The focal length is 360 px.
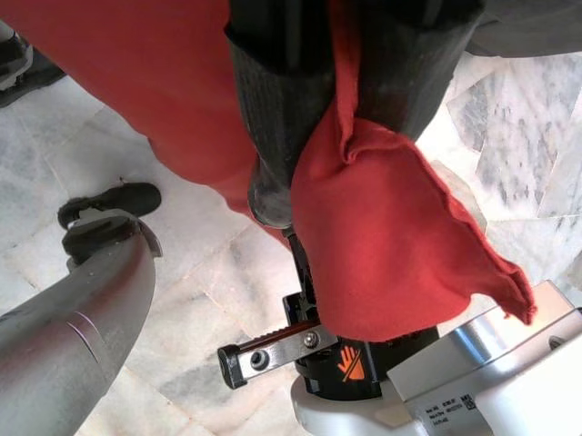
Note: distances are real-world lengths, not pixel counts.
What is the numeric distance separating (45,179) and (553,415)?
76.4 centimetres

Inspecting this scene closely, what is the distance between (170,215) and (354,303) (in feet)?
2.309

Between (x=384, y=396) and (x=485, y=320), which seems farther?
(x=384, y=396)

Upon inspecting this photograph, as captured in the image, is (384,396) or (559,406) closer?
(559,406)

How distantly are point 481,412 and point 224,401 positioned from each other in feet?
2.972

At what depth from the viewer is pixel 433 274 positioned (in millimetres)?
62

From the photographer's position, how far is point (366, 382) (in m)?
0.127

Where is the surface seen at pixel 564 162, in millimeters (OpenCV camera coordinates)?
(834, -179, 1082)

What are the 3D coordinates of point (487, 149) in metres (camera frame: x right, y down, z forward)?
(0.538, -0.196, 0.976)

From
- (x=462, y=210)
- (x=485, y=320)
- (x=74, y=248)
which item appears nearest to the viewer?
(x=462, y=210)

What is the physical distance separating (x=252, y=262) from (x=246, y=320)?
143mm

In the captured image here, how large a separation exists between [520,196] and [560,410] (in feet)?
3.837

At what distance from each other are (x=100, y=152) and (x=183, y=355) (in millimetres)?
466

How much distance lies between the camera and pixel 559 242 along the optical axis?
3.810ft

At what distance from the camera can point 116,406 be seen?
0.772 m

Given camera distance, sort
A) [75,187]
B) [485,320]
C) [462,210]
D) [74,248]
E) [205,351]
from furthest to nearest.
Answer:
[205,351] → [75,187] → [74,248] → [485,320] → [462,210]

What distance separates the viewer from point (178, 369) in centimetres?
79.9

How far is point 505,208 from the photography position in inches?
41.12

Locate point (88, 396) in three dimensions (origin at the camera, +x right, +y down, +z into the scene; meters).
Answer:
(-0.141, 0.122, 0.244)

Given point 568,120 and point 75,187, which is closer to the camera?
point 75,187

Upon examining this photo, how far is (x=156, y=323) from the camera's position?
0.759 m

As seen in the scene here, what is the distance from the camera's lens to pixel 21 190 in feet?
2.069

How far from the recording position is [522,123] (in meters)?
0.996
